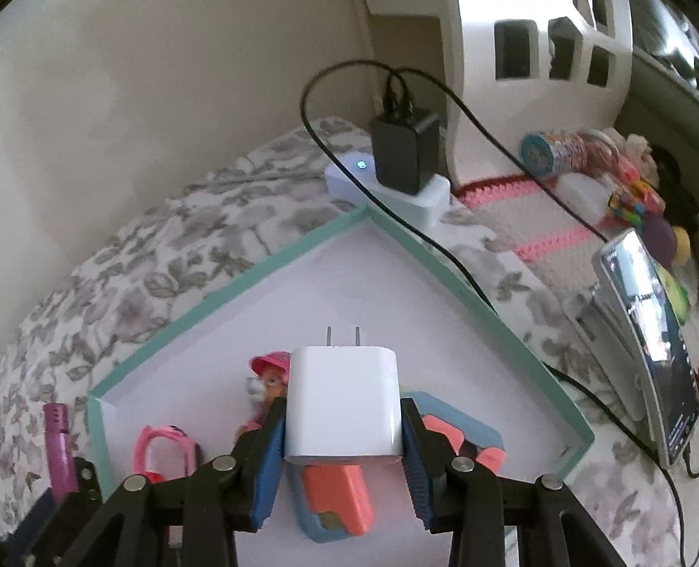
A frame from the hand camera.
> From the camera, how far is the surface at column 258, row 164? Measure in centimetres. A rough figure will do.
Around 38 cm
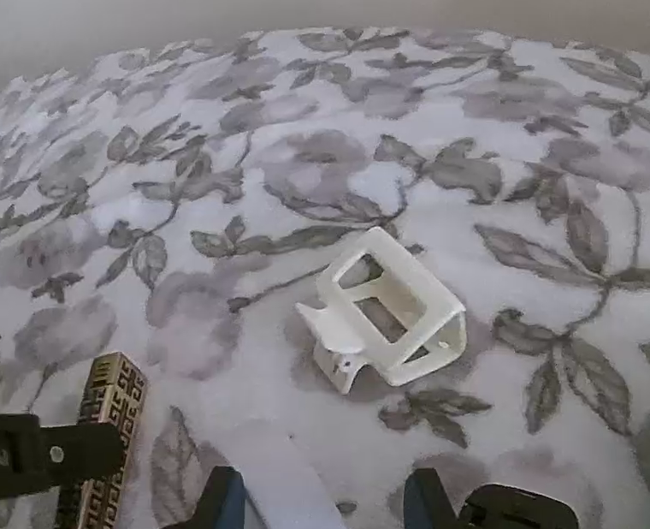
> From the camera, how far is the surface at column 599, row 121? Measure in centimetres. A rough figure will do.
Around 27 cm
